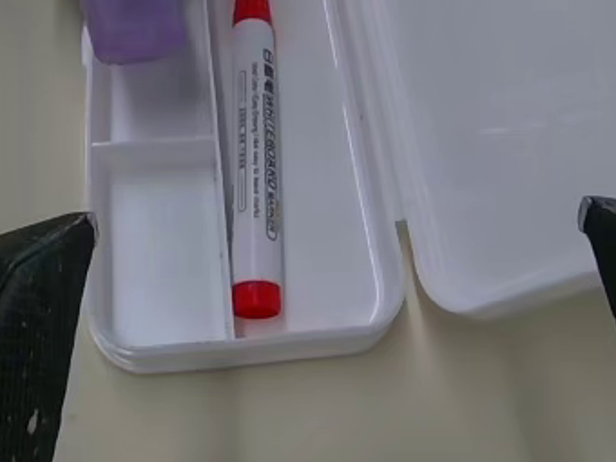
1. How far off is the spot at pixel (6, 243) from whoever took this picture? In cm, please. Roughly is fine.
8
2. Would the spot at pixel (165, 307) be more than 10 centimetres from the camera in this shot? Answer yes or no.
yes
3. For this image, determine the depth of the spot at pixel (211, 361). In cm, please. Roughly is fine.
21
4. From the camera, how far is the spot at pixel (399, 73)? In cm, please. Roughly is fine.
24
